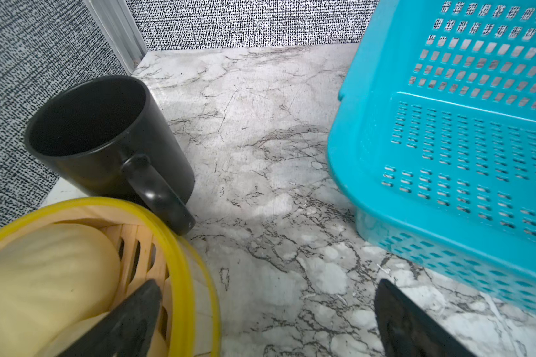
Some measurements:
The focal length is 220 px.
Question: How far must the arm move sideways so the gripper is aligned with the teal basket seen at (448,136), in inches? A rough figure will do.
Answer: Around 8 inches right.

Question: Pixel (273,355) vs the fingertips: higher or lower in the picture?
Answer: Pixel (273,355) is lower in the picture.

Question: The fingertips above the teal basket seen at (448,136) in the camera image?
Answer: No.

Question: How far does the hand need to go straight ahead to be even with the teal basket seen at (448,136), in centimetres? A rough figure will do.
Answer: The teal basket seen at (448,136) is 15 centimetres ahead.

